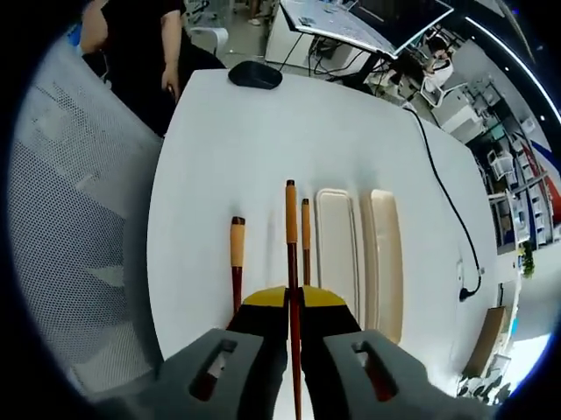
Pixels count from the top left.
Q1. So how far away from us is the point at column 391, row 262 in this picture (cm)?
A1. 23.2 centimeters

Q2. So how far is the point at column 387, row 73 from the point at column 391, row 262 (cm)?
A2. 191.6 centimeters

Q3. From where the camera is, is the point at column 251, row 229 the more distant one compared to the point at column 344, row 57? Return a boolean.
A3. false

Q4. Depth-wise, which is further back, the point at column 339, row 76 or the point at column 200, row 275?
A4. the point at column 339, row 76

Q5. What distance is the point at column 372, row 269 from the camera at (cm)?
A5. 22.9 centimeters

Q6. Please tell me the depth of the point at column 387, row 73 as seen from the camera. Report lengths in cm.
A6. 126.2 centimeters

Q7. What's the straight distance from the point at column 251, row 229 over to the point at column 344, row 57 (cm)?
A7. 195.8 centimeters

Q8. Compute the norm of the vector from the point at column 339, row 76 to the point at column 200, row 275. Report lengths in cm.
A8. 201.6 centimeters

